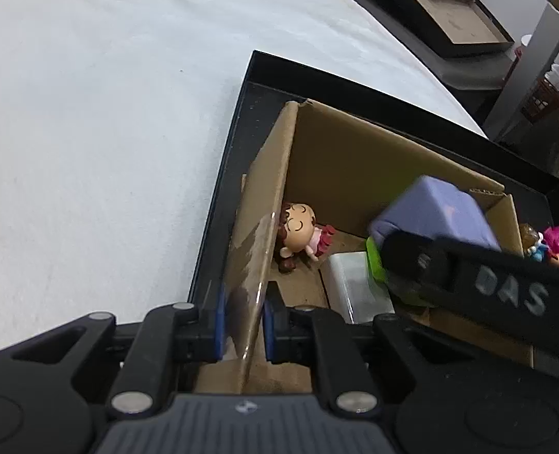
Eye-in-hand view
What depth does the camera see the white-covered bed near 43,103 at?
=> 9 inches
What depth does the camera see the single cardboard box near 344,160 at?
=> 8 inches
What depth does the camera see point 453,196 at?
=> 6 inches
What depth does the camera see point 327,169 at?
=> 8 inches
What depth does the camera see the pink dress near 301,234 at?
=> 8 inches
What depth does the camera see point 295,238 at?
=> 8 inches
